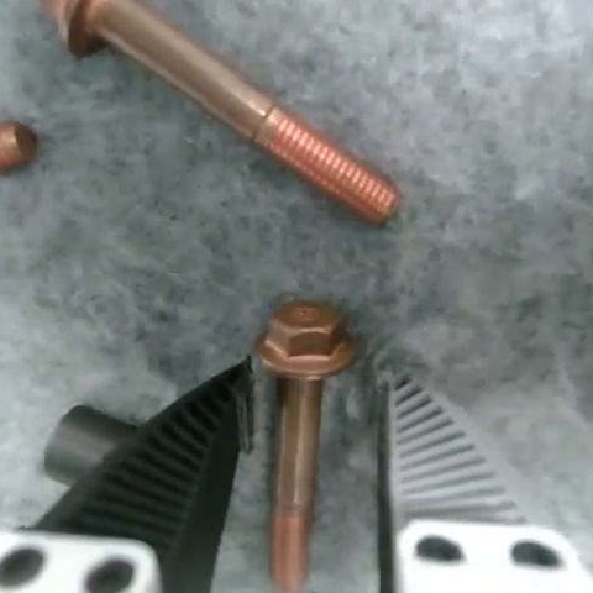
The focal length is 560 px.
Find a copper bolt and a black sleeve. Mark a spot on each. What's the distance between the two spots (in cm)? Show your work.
Copper bolt: at (300, 421), depth ≈ 11.7 cm
Black sleeve: at (84, 437), depth ≈ 12.8 cm
Offset in the image plane ≈ 5.0 cm
Depth offset = 12.8 - 11.7 = 1.1 cm
Distance = √(offset in the image plane² + depth offset²) = √(5.0² + 1.1²) = 5.1 cm
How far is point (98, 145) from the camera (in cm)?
11.1
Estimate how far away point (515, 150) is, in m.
0.10
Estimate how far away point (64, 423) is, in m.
0.13
